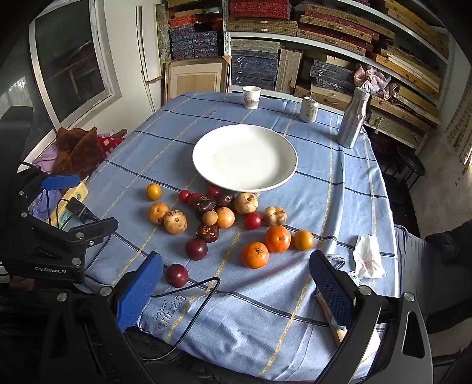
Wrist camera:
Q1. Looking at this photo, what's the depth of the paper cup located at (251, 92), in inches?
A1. Maybe 23.4 in.

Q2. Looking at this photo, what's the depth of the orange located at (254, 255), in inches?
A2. Maybe 10.9 in.

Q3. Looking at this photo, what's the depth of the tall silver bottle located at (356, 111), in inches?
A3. Maybe 16.4 in.

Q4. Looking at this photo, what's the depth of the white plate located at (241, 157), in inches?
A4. Maybe 18.0 in.

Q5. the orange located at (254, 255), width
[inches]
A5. About 1.7 in across.

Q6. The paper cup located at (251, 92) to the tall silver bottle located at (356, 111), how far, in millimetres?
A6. 381 mm or so.

